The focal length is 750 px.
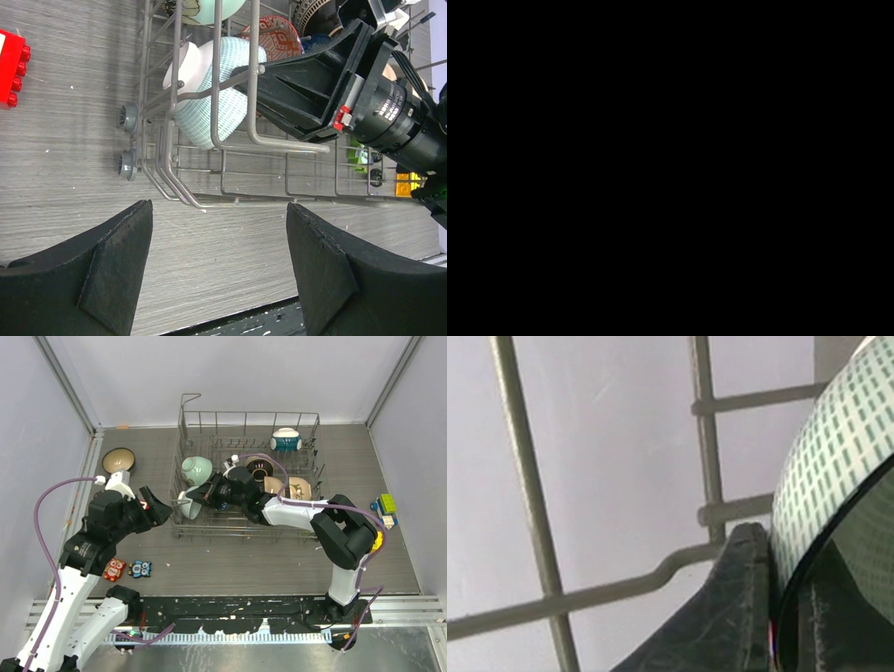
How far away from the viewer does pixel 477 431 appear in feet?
2.040

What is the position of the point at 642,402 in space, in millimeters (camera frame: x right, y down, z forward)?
(-20, -84, 636)

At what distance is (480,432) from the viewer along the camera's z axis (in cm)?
62.3

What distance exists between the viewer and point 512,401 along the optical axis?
0.163 m

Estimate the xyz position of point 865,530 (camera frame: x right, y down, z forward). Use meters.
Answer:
(0.043, 0.006, 0.161)

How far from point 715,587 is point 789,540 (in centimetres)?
1.4

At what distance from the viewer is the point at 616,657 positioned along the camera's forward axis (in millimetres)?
737

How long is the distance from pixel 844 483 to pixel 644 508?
573mm

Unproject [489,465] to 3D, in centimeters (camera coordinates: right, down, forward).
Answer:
(-14.0, -3.2, 63.5)

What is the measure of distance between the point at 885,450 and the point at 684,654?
4.0cm

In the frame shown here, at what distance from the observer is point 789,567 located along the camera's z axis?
11.5cm

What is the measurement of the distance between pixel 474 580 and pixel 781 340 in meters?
0.330

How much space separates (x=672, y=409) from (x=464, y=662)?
0.288 metres

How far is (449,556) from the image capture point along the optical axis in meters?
0.662

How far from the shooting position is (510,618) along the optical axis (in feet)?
0.608

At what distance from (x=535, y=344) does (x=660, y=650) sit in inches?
21.26

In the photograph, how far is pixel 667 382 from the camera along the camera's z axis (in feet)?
2.072

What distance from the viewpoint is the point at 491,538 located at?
66.2 cm
